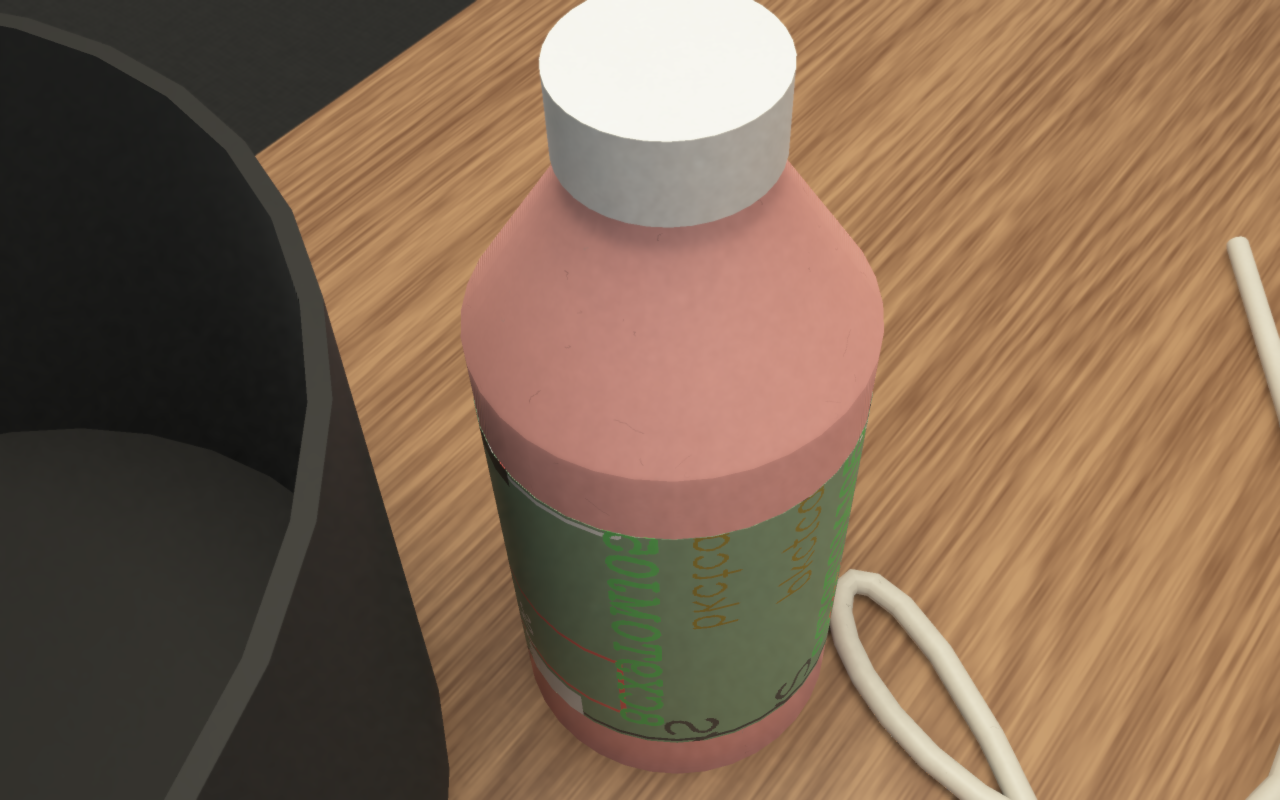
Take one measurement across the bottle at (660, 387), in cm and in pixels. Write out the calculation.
Actual size: about 5.5 cm
Endpoints: (471, 387), (873, 387)
Apparent size = 873 - 471 = 402 px
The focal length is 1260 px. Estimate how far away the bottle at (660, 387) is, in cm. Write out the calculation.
Distance from the camera = focal length * actual size / apparent size = 1260 * 5.5 / 402 = 17.2 cm
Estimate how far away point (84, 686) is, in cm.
25.0
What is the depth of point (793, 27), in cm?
38.3
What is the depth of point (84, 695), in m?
0.249
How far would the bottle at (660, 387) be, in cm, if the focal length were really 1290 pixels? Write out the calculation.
Distance from the camera = focal length * actual size / apparent size = 1290 * 5.5 / 402 = 17.6 cm
